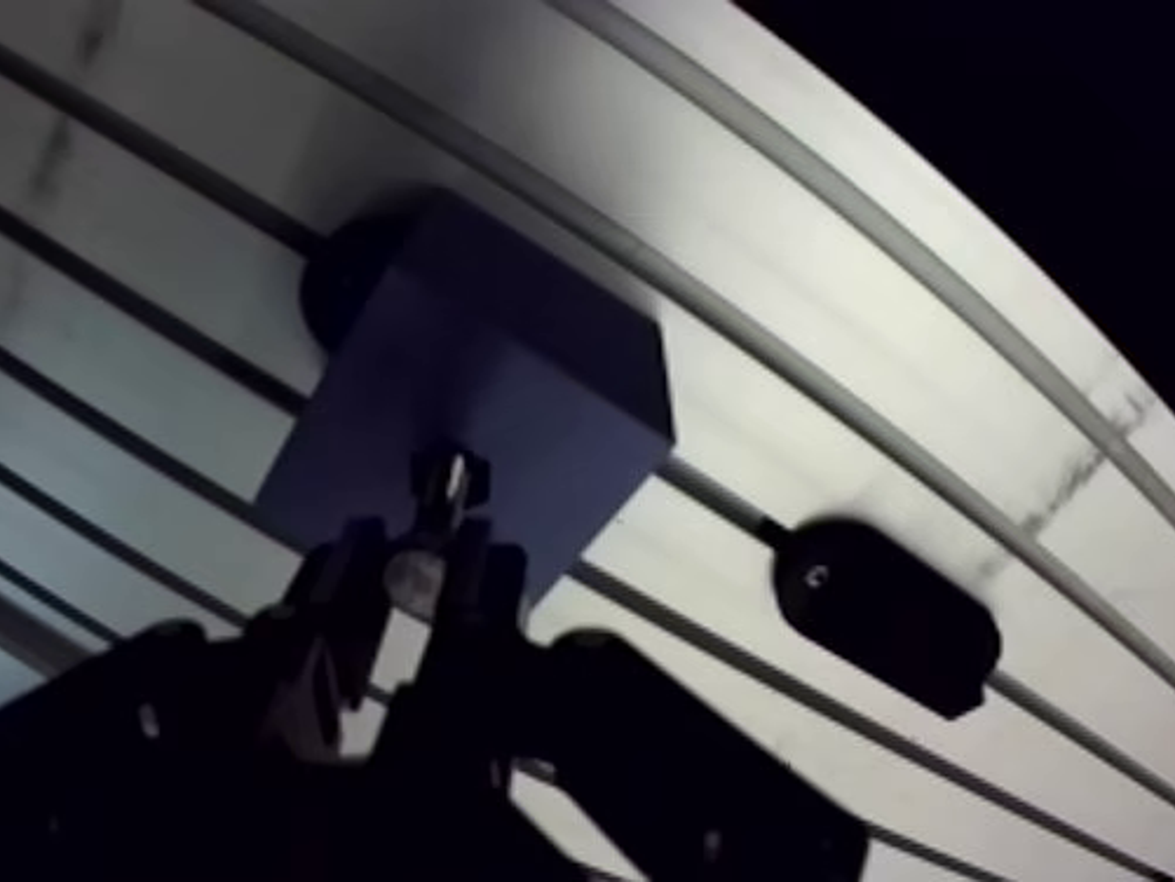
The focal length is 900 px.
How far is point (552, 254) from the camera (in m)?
0.249
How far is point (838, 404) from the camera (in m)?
0.279
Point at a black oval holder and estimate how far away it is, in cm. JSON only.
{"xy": [887, 613], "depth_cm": 29.3}
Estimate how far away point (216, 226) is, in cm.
24.8
